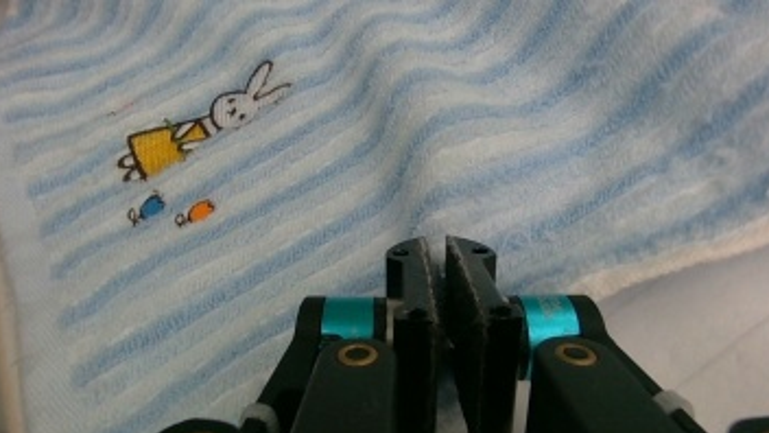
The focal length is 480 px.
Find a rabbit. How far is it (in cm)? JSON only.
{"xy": [162, 145], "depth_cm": 20.5}
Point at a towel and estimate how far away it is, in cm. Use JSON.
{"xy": [221, 143], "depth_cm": 20.1}
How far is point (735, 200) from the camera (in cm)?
14.6
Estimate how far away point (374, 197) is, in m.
0.173
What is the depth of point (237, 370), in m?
0.147
